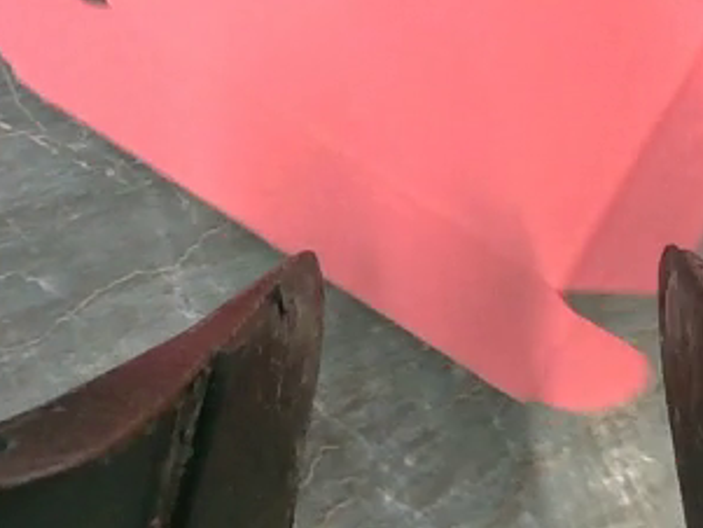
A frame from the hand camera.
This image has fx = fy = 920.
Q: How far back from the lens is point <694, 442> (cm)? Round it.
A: 12 centimeters
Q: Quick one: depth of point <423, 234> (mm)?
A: 196 millimeters
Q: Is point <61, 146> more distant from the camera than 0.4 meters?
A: No
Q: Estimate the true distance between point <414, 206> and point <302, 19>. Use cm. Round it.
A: 5 centimeters
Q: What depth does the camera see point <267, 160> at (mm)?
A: 200 millimeters
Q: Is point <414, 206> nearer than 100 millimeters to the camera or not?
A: No
